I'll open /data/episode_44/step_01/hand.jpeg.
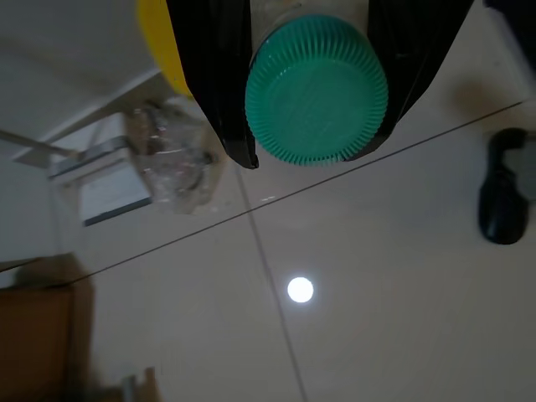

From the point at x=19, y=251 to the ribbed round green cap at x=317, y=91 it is 109.2 centimetres.
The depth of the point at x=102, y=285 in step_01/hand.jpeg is 80.2 centimetres.
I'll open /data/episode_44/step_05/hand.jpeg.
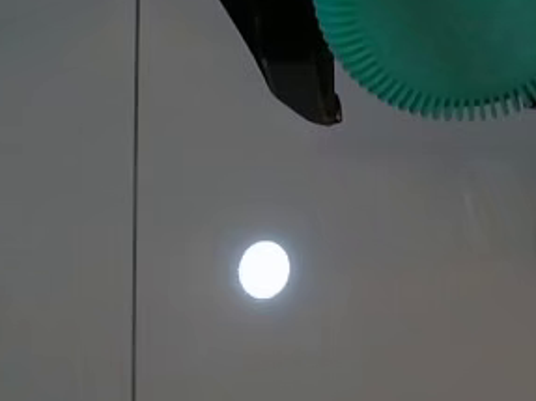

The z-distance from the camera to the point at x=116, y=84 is 64.2 centimetres.
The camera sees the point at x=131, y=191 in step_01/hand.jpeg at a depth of 76.0 centimetres.
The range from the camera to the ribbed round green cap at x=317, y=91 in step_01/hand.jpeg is 6.6 centimetres.
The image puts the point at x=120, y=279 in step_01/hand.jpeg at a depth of 78.5 centimetres.
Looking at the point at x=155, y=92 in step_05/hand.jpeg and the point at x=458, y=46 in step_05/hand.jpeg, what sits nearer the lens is the point at x=458, y=46 in step_05/hand.jpeg.
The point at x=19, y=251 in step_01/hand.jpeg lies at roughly 90.1 centimetres from the camera.
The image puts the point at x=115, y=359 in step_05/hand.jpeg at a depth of 62.5 centimetres.
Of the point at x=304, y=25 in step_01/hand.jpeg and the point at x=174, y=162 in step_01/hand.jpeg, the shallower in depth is the point at x=304, y=25 in step_01/hand.jpeg.
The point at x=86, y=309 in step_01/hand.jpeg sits 81.3 centimetres from the camera.
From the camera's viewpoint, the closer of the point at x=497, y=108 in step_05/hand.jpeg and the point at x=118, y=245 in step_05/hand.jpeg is the point at x=497, y=108 in step_05/hand.jpeg.
